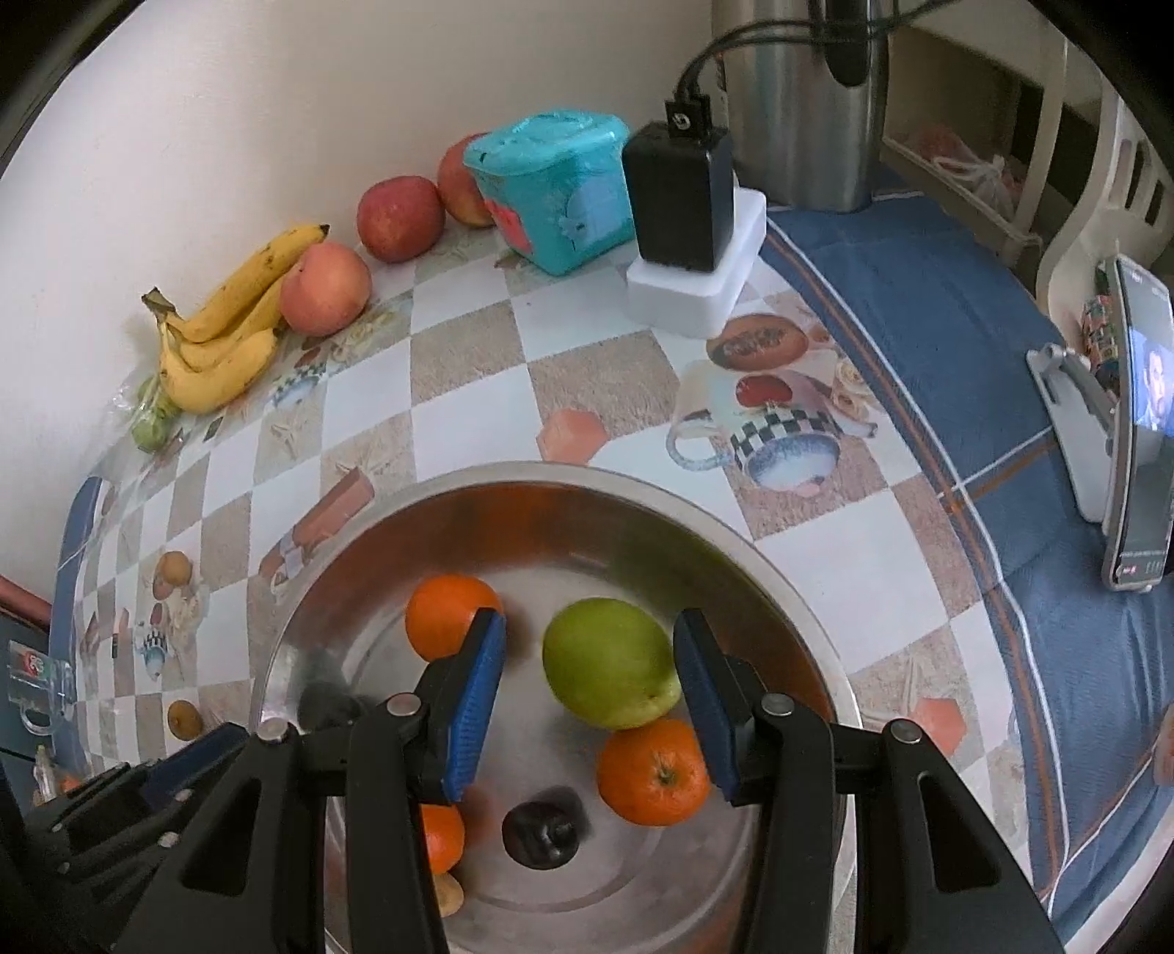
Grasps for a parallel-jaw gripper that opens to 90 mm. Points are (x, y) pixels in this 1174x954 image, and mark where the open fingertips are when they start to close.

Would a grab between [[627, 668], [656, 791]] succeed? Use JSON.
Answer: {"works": false, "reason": "misses"}

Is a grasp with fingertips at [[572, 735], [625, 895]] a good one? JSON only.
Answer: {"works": false, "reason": "slips"}

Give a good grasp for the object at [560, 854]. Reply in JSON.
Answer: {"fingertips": [[525, 889], [553, 760]]}

